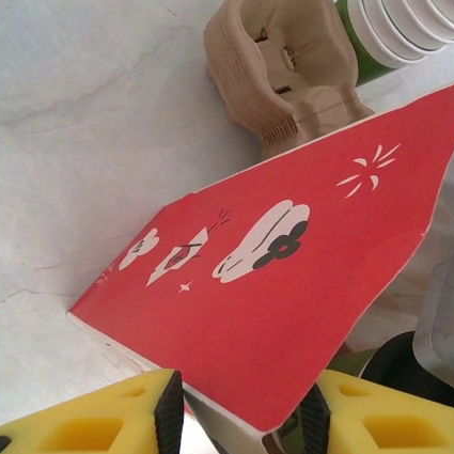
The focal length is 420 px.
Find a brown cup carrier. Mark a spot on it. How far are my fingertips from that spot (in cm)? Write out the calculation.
Where the fingertips would meet: at (242, 390), depth ≈ 9.3 cm
Brown cup carrier: at (281, 59), depth ≈ 35.2 cm
Forward = object depth − fingertip depth = 35.2 − 9.3 = 25.9 cm
Right of the fingertips ≈ 3.5 cm
Down from the fingertips ≈ -18.1 cm
Straight-line distance = √(forward² + right² + down²) = √(25.9² + 3.5² + (-18.1)²) = 31.8 cm
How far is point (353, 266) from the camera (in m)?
0.089
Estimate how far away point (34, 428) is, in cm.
6.5
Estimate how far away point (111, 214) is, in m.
0.318
